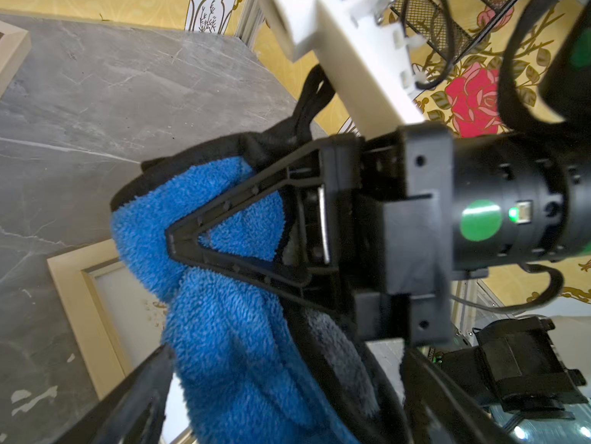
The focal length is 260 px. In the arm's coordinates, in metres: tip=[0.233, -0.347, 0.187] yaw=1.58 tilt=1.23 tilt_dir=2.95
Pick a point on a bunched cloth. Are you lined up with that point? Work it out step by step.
Bunched cloth: pixel (231, 331)
Spot straight below the gripper: (272, 365)
Error right in the image ≈ -0.017 m
Error up in the image ≈ 0.010 m
Image right, in the arm's axes = (cos(yaw), sin(yaw)) = (cos(1.58), sin(1.58)) = (-0.009, 1.000)
Image up, in the arm's axes = (-sin(yaw), cos(yaw)) = (-1.000, -0.009)
Move = error right × image right + error up × image up = -0.017 × (-0.009, 1.000) + 0.010 × (-1.000, -0.009) = (-0.010, -0.017) m
Goal = tip + move = (0.233, -0.347) + (-0.010, -0.017) = (0.223, -0.364) m
Length of the move = √((-0.010)² + (-0.017)²) = 0.01972 m
Lined up (within 0.02 m)? 0.01972 < 0.02, so yes
